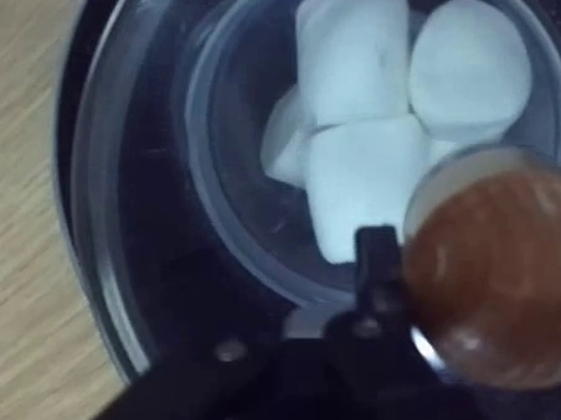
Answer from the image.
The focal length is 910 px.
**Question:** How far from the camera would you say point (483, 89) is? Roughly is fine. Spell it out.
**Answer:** one hundred ninety-five millimetres

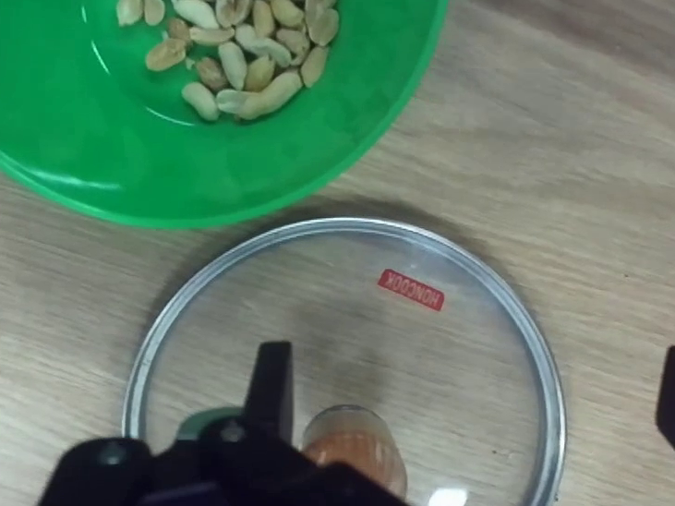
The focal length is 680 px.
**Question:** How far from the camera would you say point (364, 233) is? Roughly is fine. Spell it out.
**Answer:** two hundred sixty-nine millimetres

